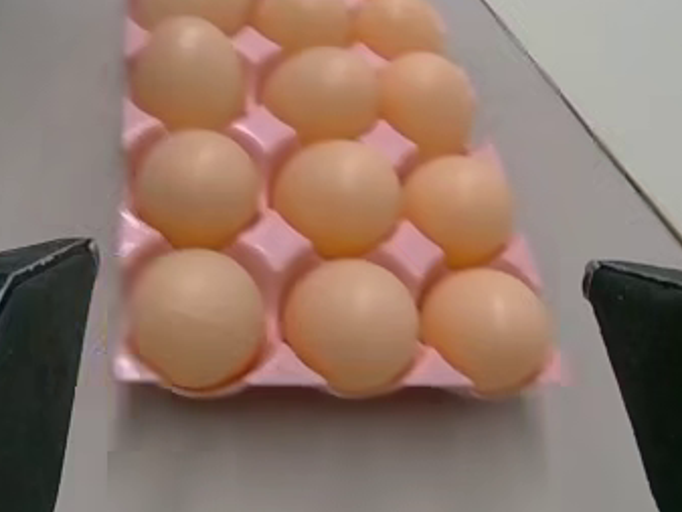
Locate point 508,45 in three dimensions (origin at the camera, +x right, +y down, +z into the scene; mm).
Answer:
(87, -109, 415)

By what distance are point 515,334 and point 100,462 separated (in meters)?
0.12

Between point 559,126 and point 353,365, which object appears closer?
point 353,365

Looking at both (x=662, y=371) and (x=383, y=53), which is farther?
(x=383, y=53)

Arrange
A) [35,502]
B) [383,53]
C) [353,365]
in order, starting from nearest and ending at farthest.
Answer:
[35,502]
[353,365]
[383,53]

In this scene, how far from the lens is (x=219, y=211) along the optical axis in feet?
0.79

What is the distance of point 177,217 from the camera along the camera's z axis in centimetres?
23.9

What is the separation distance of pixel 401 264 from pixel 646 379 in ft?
0.55

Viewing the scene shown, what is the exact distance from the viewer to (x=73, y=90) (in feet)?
1.02

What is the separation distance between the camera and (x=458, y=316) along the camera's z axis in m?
0.25

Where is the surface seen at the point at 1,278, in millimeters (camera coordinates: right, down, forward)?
(-31, 2, 72)

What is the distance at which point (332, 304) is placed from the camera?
9.05 inches

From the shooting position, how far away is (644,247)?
344 mm

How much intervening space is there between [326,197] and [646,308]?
170 millimetres

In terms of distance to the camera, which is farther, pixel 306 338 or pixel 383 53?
pixel 383 53

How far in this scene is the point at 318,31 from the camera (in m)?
0.31

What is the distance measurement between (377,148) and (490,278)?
0.07m

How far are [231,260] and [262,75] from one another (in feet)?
0.33

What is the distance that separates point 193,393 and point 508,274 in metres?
0.12

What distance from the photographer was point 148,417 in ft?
0.77

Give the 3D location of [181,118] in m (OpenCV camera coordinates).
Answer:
(-0.054, -0.047, 0.269)

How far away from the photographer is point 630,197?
36.2 cm

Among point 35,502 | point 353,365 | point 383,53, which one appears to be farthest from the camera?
point 383,53
